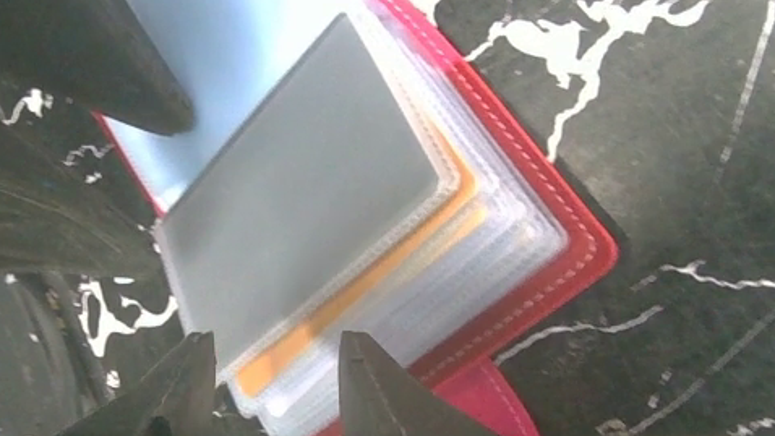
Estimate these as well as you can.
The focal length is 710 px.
Q: From the wrist camera, does the grey card show up left or right of the gripper?
A: Going by the photo, right.
Q: In the approach direction, what's the distance between the fingertips and the grey card, in m?
A: The grey card is 0.040 m ahead.
